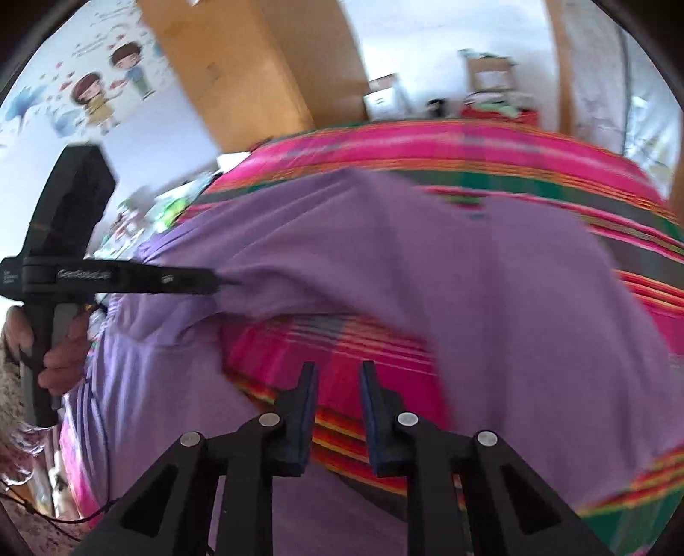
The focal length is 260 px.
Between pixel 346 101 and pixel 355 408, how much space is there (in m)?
1.297

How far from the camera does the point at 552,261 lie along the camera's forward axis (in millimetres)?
107

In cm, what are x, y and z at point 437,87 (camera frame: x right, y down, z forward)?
(46.3, -100.1, 86.9)

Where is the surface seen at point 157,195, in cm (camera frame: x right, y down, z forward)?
(-104.2, -59.8, 115.6)

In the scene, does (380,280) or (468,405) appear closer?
(468,405)

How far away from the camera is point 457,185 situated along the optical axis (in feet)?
0.695

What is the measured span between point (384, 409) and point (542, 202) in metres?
0.223

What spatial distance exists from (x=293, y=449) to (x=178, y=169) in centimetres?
167.5

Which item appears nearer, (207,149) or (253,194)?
(253,194)

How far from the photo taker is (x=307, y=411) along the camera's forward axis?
0.267 feet

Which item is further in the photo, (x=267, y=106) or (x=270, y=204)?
(x=267, y=106)

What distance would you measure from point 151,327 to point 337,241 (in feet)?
0.638

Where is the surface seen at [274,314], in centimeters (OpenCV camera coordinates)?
(-4.4, 1.0, 17.4)

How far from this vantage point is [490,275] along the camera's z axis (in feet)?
0.386

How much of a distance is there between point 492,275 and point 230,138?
154.7 centimetres

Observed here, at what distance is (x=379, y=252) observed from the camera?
165 millimetres

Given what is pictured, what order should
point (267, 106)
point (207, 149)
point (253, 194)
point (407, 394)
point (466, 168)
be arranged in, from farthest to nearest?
point (207, 149)
point (267, 106)
point (253, 194)
point (466, 168)
point (407, 394)

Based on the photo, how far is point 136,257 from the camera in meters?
0.318

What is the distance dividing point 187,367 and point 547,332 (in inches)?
8.65

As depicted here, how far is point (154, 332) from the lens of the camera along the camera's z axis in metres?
0.200

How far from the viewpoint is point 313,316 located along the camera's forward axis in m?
0.172

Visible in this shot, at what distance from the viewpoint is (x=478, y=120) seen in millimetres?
290

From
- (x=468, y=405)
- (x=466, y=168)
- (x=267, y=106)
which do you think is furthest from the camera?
(x=267, y=106)
